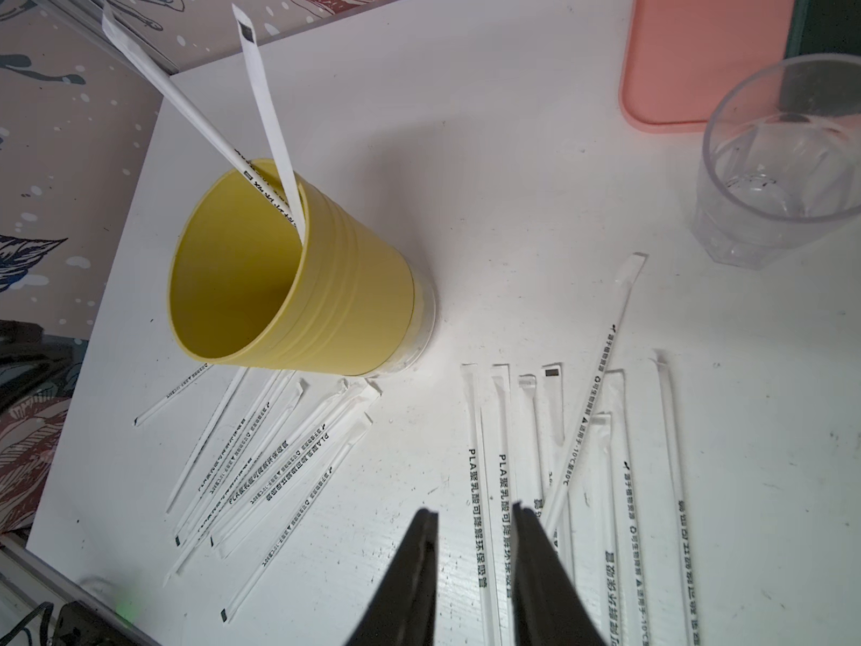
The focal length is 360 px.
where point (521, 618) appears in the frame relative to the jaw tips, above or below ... Below.
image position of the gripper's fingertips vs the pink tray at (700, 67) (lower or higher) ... Lower.
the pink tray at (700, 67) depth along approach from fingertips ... 10.9 in.
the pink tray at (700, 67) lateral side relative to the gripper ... Right.
